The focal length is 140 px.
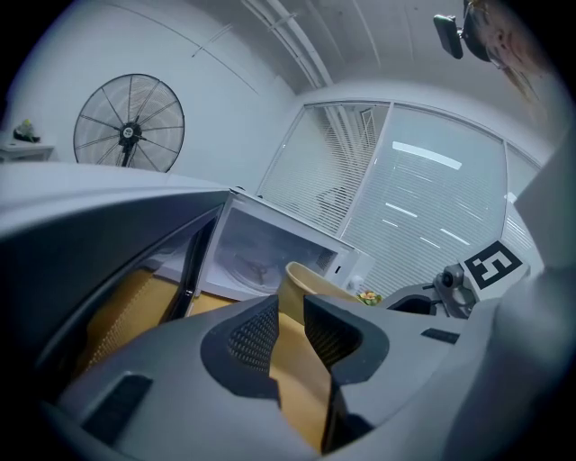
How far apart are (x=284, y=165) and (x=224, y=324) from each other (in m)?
1.571

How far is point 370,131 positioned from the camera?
92.4cm

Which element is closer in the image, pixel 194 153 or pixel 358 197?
pixel 358 197

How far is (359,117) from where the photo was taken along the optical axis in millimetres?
1000

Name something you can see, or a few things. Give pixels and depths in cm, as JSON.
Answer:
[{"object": "container", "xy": [310, 281], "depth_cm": 24.9}]

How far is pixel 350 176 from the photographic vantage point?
3.218 feet

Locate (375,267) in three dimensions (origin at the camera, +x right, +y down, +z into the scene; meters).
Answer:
(0.566, 0.249, 0.777)

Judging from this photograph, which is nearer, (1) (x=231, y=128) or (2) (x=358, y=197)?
(2) (x=358, y=197)

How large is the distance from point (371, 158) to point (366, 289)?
3.141 feet

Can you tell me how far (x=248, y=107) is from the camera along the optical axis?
1.206m

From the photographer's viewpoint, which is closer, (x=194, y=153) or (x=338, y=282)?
(x=338, y=282)

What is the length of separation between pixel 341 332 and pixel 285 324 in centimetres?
30.4

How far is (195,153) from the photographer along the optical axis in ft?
3.589

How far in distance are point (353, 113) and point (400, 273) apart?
148.0 cm

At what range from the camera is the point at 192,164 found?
1.113m

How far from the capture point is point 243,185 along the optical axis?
4.857 feet

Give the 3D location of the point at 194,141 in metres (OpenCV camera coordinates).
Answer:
(-0.919, -0.862, 1.041)

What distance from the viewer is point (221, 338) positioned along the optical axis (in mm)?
51
